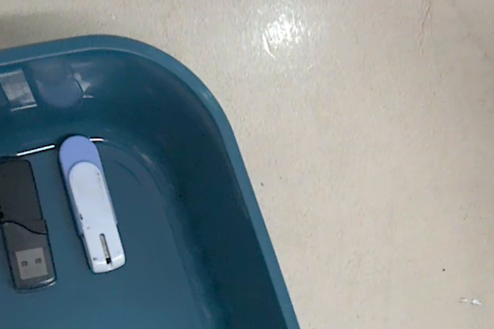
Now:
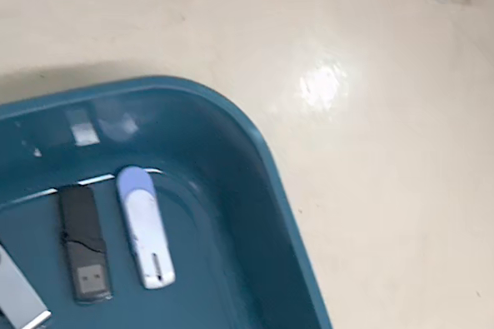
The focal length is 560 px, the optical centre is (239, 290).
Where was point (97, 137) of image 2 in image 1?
[35, 102]
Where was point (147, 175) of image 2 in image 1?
[93, 145]
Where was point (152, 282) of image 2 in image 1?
[101, 266]
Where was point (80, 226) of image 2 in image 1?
[17, 204]
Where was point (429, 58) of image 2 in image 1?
[399, 15]
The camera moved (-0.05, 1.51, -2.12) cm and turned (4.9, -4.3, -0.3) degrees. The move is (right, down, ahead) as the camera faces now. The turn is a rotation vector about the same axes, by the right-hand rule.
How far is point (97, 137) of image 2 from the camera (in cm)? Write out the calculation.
In image 1: (35, 102)
Lens distortion: small, but non-square pixels can throw off triangulation
Depth by eye ~ 25.9 cm
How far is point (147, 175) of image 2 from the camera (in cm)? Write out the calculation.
In image 1: (93, 145)
Lens distortion: small, but non-square pixels can throw off triangulation
Depth by eye ~ 28.7 cm
